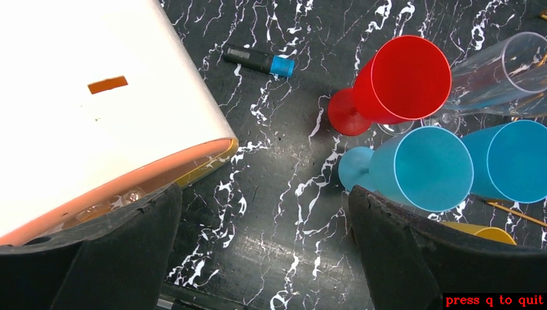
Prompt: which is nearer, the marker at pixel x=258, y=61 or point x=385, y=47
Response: Point x=385, y=47.

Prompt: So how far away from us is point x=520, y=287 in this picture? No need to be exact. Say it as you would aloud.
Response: Two inches.

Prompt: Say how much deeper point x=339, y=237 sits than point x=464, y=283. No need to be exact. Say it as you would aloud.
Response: Fourteen inches.

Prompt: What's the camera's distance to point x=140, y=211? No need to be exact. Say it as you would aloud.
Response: Four inches.

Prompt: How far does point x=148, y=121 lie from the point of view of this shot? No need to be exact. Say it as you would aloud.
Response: Seven inches.

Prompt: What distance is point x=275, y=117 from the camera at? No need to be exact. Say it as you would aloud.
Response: Seventeen inches.

